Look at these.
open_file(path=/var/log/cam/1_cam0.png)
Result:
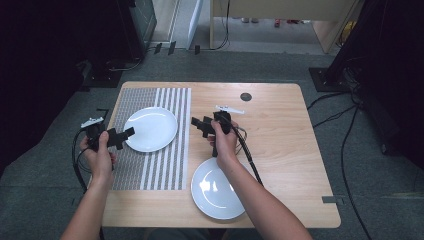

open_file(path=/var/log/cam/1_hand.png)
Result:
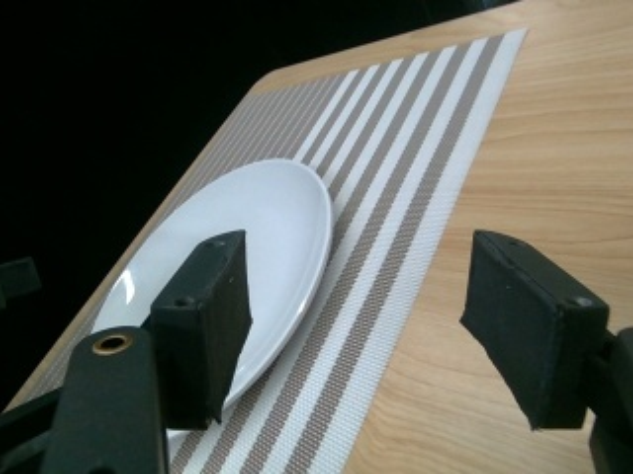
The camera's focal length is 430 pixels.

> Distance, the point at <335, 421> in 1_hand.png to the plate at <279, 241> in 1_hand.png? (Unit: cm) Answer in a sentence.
The distance from the point at <335, 421> in 1_hand.png to the plate at <279, 241> in 1_hand.png is 12.9 cm.
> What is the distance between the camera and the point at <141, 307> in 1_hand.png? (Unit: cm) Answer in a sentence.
Seen from the camera, the point at <141, 307> in 1_hand.png lies at a depth of 32.6 cm.
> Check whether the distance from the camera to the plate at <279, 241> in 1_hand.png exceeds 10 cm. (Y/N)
Y
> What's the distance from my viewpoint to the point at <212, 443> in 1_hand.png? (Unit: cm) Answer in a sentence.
The depth of the point at <212, 443> in 1_hand.png is 21.4 cm.
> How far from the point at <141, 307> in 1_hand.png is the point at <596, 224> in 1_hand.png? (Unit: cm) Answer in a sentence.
The distance of the point at <596, 224> in 1_hand.png from the point at <141, 307> in 1_hand.png is about 29.6 cm.
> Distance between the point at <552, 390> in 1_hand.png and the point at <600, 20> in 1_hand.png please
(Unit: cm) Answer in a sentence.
The distance from the point at <552, 390> in 1_hand.png to the point at <600, 20> in 1_hand.png is 24.5 cm.
